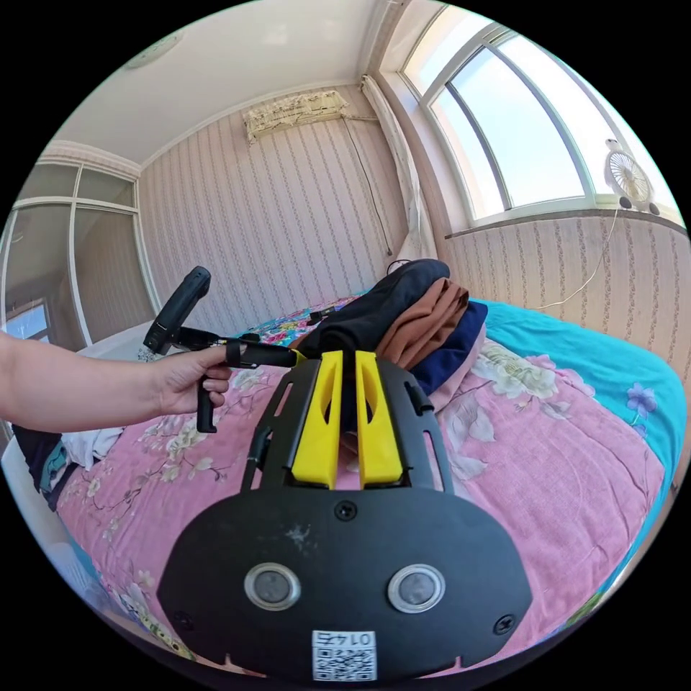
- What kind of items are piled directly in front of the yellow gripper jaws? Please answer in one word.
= Clothes
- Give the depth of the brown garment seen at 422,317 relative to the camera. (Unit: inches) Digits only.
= 8.8
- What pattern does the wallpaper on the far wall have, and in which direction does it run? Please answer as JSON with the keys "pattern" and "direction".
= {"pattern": "stripes", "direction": "vertical"}
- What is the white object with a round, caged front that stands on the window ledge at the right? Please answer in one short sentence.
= It is a small electric fan.
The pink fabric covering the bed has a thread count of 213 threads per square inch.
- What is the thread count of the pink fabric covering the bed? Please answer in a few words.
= 213 threads per square inch
